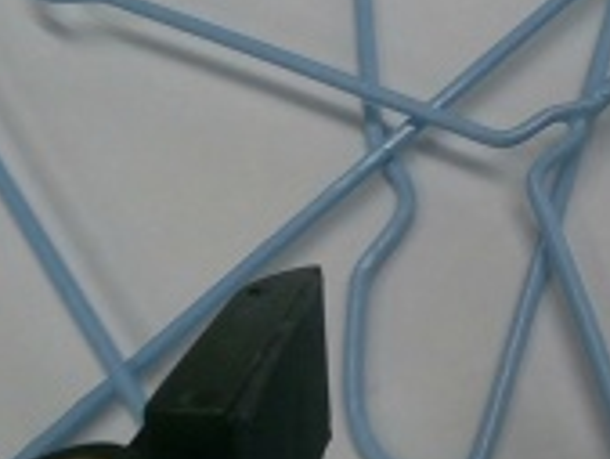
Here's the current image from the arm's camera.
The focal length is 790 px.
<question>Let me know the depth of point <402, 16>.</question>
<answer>0.222 meters</answer>
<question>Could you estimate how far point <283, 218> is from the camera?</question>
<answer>0.202 meters</answer>
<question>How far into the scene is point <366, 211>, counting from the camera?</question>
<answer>0.195 meters</answer>
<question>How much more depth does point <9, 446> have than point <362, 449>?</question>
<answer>0.030 meters</answer>
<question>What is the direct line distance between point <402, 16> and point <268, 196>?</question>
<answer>0.064 meters</answer>
